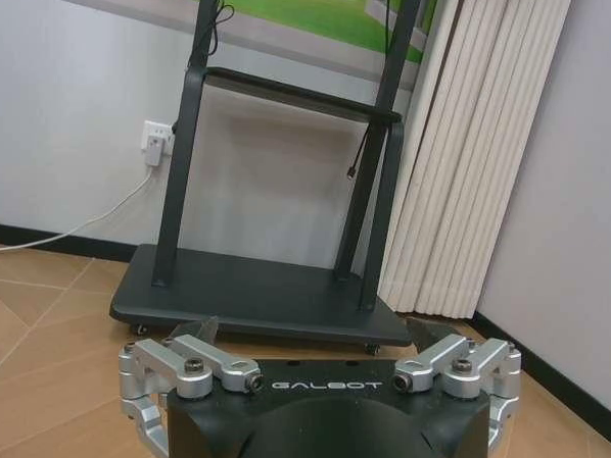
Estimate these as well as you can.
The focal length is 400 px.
How far is the spot at pixel x=294, y=78 from where the picture was taken?
A. 46.7 in
B. 22.1 in
A
I want to know how far the spot at pixel x=68, y=384 is from the camera.
A. 191.0 in
B. 51.1 in
C. 26.4 in
D. 98.8 in
C
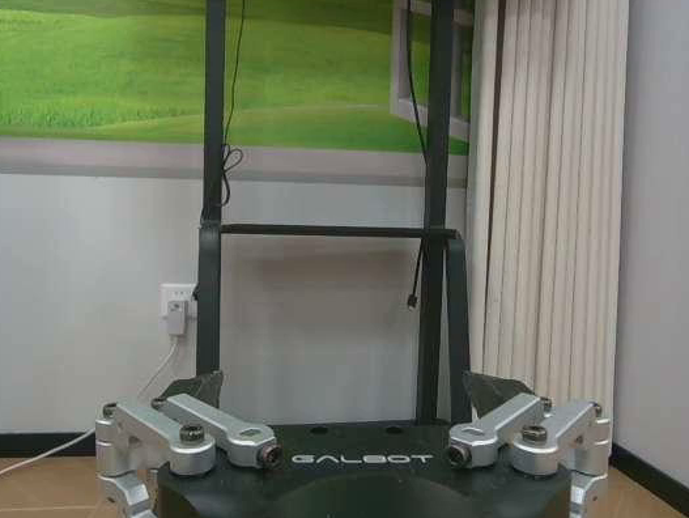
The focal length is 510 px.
How far is the spot at pixel x=398, y=268 from where the picture was taken?
A. 52.9 in
B. 14.2 in
C. 7.4 in
D. 27.4 in
A
I want to know how far the spot at pixel x=158, y=100 is from the camera.
A. 28.1 in
B. 47.7 in
B
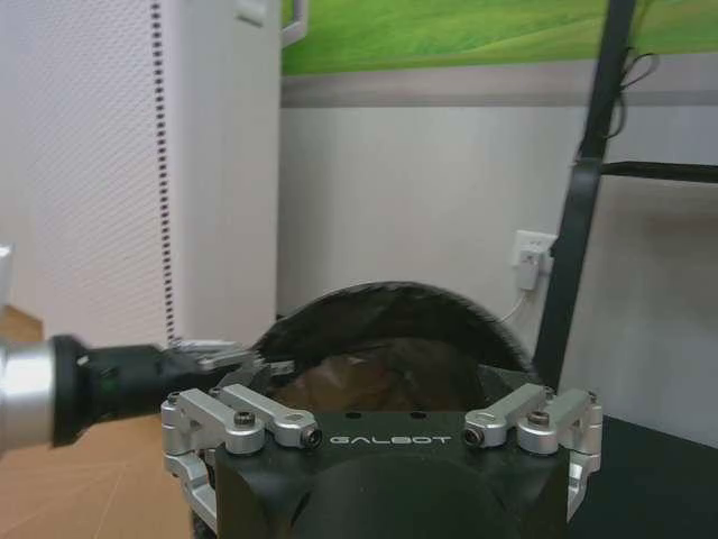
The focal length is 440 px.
How far is the spot at pixel x=102, y=512 from where the picture was taken?
A. 51.7 in
B. 27.7 in
B
I want to know how far the spot at pixel x=405, y=189 is from the camera.
A. 43.2 in
B. 23.8 in
A
